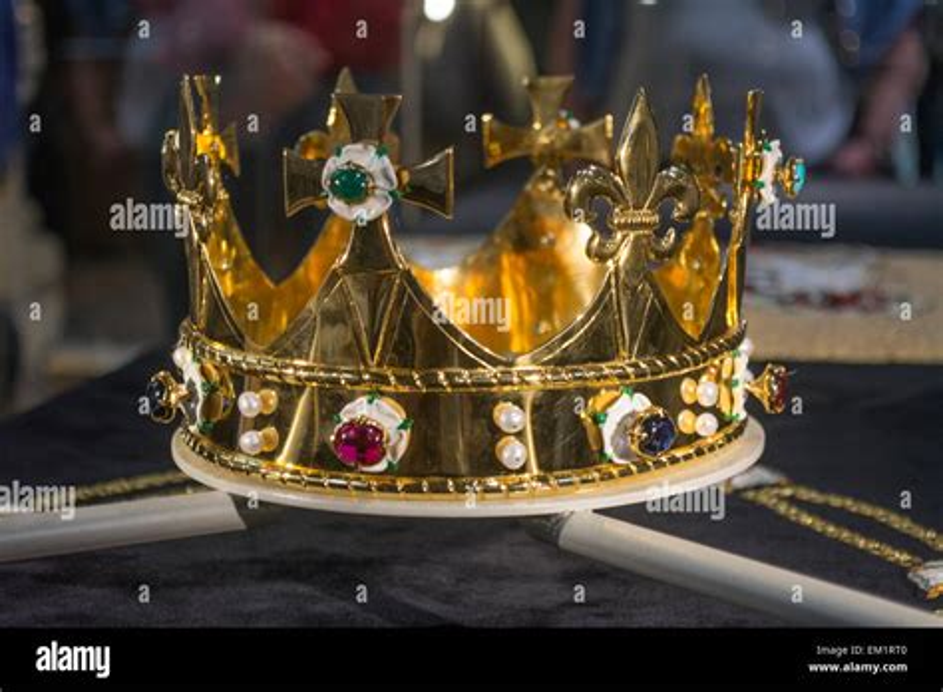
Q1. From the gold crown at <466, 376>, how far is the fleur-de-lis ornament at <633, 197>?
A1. 8.5 centimetres

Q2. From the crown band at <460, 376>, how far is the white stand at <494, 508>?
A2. 4.5 centimetres

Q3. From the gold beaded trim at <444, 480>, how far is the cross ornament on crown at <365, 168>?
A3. 10.6 centimetres

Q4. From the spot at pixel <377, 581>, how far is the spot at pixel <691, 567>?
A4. 11.2 centimetres

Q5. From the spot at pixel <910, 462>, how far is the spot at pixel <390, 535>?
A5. 22.6 centimetres

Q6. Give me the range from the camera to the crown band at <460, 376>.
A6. 72.1 centimetres

